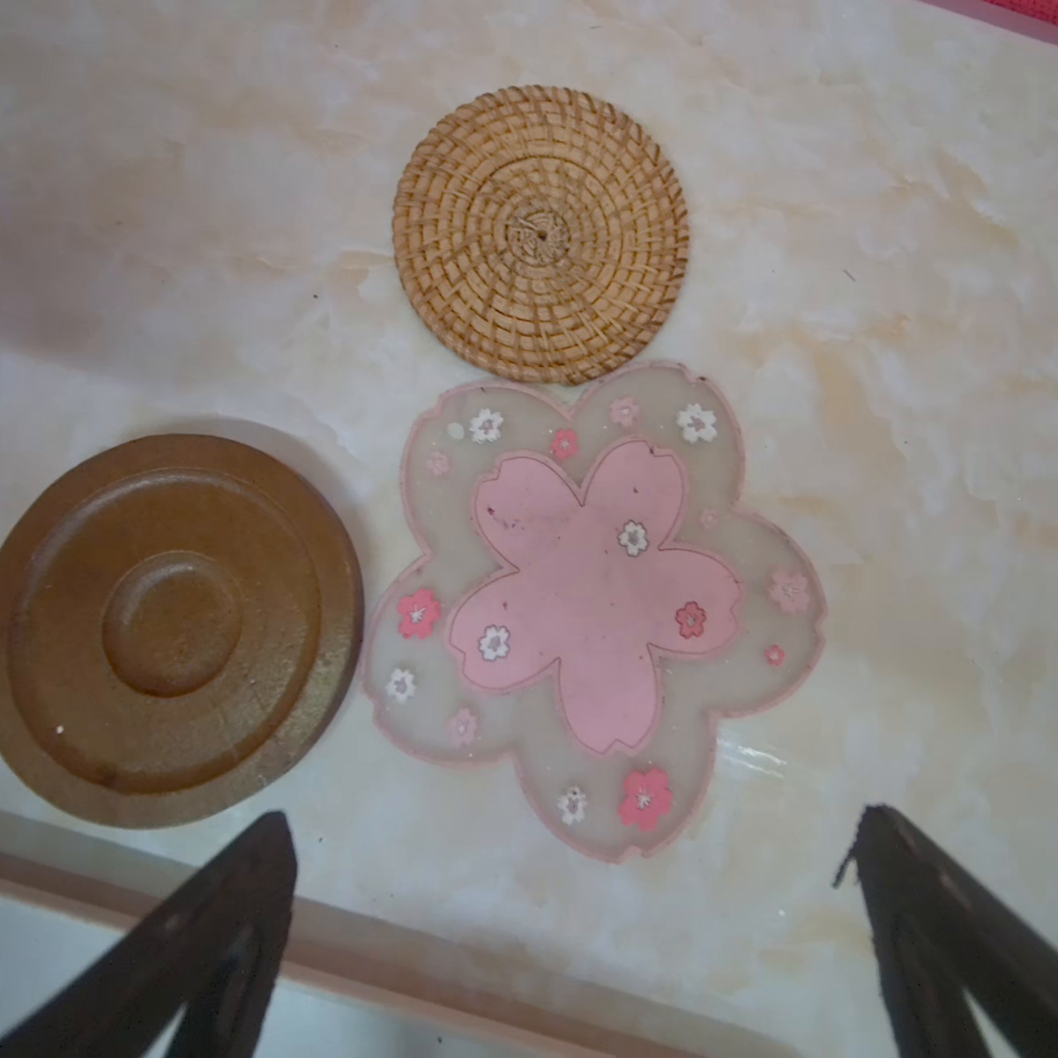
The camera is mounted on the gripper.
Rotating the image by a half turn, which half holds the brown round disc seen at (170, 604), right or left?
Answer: Right.
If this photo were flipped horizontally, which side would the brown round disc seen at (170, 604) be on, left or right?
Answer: Right.
